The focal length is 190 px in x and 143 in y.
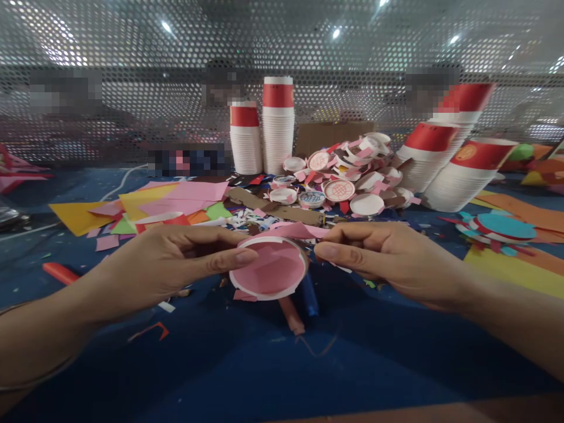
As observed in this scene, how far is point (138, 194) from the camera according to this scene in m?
0.36

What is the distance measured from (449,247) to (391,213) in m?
0.10

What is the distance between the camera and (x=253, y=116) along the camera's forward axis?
404 millimetres

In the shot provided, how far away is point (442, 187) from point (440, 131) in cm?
11.9

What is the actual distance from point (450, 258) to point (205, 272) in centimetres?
18.1

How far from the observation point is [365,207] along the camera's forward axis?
327 mm

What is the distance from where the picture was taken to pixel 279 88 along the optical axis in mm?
353

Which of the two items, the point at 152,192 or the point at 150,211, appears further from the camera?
the point at 152,192

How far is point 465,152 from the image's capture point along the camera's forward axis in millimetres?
300

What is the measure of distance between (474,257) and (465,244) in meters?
0.03

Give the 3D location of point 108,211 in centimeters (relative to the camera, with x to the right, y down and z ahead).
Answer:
(-29.9, 0.1, 32.6)

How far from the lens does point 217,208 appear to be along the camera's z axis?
347 millimetres

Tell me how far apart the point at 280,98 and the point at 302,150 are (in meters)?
0.15

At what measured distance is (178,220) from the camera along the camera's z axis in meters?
0.24

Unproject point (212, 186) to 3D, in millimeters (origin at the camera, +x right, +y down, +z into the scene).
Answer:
(-145, -68, 396)

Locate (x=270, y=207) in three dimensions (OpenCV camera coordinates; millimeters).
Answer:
(-21, -9, 344)

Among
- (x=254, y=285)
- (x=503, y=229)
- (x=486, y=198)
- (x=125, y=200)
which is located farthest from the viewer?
(x=486, y=198)

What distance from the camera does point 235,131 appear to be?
16.59 inches

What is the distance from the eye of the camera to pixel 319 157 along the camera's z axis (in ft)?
1.26

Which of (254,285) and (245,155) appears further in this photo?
(245,155)

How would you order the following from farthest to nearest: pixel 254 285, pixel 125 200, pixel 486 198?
pixel 486 198
pixel 125 200
pixel 254 285

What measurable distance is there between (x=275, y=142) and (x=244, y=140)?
7.0 centimetres

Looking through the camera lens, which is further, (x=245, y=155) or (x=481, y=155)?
(x=245, y=155)
